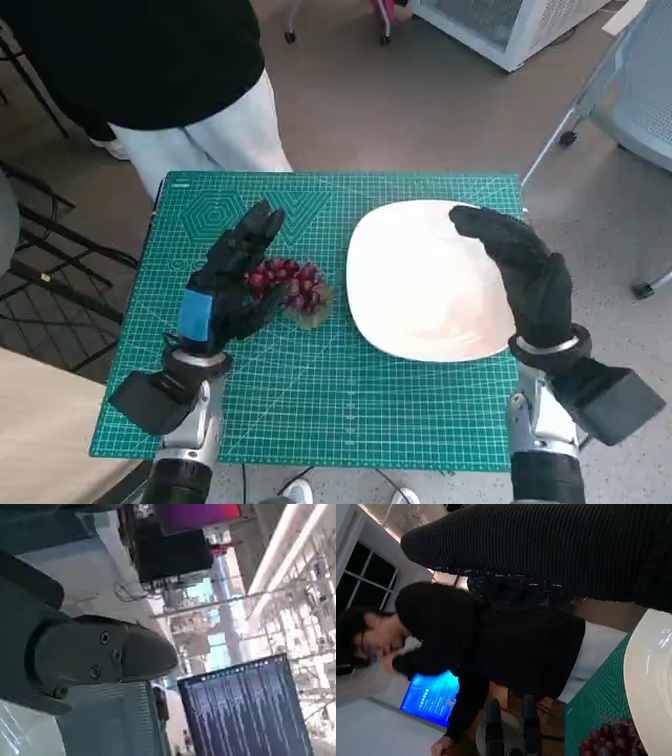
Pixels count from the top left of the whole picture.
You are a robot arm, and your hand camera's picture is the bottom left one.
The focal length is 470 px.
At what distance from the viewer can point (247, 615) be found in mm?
5416

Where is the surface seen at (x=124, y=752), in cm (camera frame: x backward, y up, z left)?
(-128.1, -32.2, 11.4)

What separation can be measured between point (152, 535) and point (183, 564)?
22.8 cm

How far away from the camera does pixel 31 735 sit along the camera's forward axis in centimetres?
44.2

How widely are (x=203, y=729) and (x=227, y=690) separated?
0.426 feet

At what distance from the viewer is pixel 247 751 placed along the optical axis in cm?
139.9

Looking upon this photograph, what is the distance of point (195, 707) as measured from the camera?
140.0 centimetres

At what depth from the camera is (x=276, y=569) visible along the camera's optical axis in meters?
5.549

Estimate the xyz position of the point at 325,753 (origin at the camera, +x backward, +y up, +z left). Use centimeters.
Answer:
(-572.3, -145.5, -186.4)

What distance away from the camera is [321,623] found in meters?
5.486

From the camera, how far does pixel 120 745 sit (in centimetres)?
128.6

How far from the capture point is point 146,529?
2.485 meters

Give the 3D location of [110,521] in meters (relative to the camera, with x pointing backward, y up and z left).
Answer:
(-1.782, 0.421, 0.222)

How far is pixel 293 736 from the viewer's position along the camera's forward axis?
1406 mm
